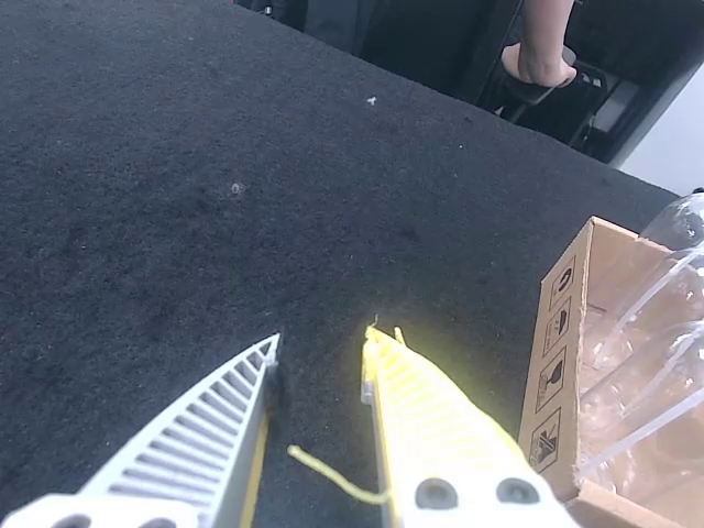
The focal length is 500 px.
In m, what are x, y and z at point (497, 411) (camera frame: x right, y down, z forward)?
(0.075, 0.074, 0.238)

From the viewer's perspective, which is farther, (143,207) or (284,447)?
(143,207)

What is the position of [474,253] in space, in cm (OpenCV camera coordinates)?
(8.4, -0.2, 31.0)

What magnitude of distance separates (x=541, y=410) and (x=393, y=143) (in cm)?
22.4

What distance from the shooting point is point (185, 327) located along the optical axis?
0.231 metres

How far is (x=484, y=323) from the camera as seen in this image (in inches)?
10.78

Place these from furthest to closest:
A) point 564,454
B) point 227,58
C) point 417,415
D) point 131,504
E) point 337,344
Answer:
point 227,58 → point 337,344 → point 564,454 → point 417,415 → point 131,504

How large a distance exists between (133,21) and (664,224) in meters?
0.423

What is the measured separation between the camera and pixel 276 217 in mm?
294

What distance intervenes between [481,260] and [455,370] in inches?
3.35

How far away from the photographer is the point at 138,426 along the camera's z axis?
7.75 inches

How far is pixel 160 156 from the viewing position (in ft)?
1.019

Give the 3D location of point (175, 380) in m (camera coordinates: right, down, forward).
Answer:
(-0.070, 0.052, 0.213)

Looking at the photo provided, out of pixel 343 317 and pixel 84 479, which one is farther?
pixel 343 317

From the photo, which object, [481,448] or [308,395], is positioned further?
[308,395]

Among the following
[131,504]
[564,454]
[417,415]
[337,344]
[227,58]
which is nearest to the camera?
[131,504]

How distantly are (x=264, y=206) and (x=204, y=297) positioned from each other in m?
0.077

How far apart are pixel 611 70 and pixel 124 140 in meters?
1.669

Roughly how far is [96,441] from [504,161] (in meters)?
0.331

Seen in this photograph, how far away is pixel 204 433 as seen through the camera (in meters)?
0.096

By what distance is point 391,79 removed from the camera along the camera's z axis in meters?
0.446

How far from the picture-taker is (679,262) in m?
0.218

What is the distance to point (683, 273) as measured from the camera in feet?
0.713
